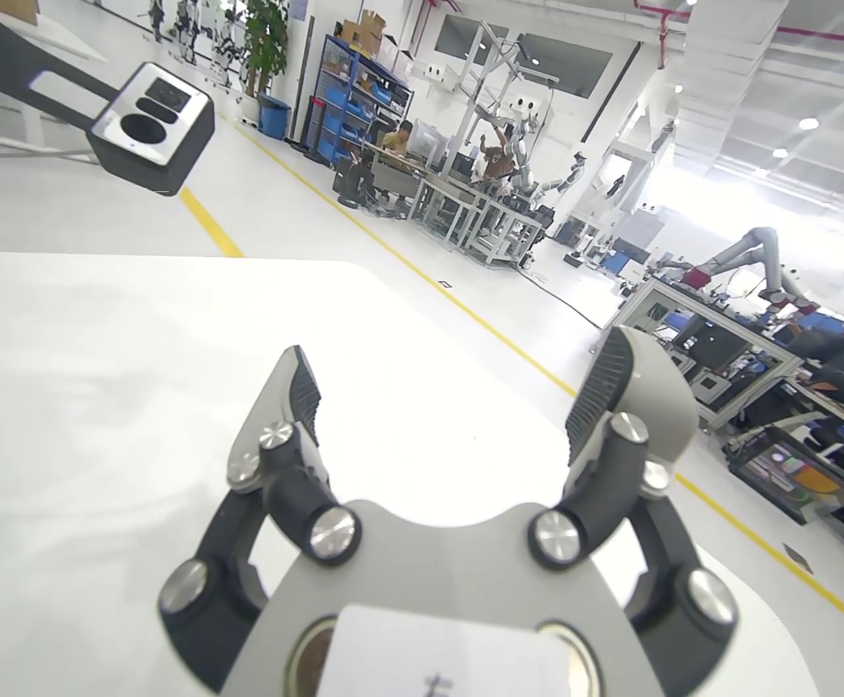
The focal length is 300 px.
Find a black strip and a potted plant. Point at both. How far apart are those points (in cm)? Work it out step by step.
Black strip: pixel (637, 47), depth ~ 516.9 cm
Potted plant: pixel (265, 57), depth ~ 415.1 cm
Offset across the image ~ 601.6 cm
Depth offset = 516.9 - 415.1 = 101.8 cm
Total distance = sqrt(offset across the image**2 + depth offset**2) = sqrt(601.6**2 + 101.8**2) = 610.2 cm
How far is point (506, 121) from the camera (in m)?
3.817
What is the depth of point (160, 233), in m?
1.622
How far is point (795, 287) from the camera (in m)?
2.530
